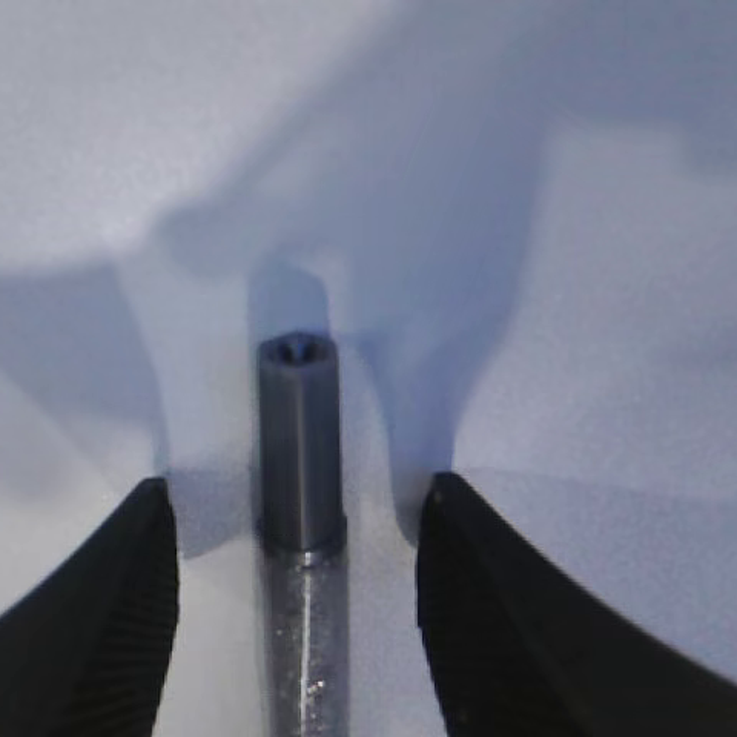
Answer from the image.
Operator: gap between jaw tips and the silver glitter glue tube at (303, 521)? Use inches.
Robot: Around 0.4 inches.
